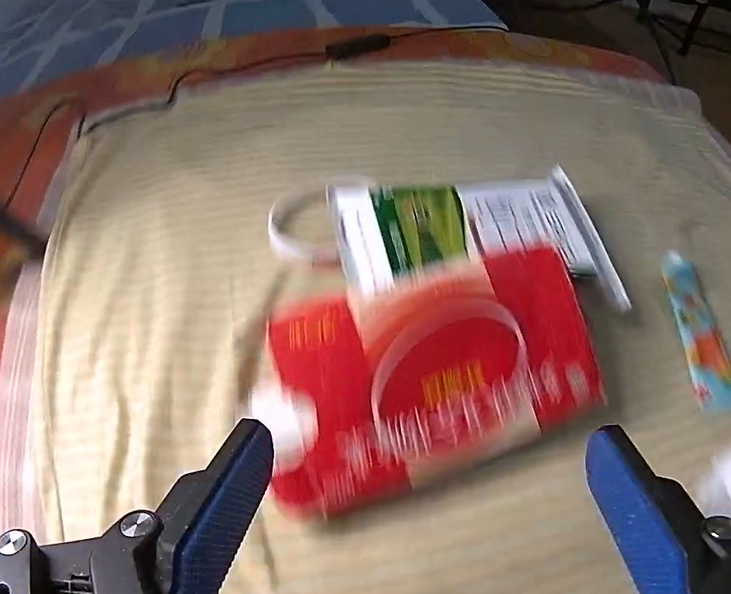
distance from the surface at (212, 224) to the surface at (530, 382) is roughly 15.8 cm
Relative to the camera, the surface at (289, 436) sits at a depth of 15.9 cm.
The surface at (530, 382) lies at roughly 16.9 cm from the camera.
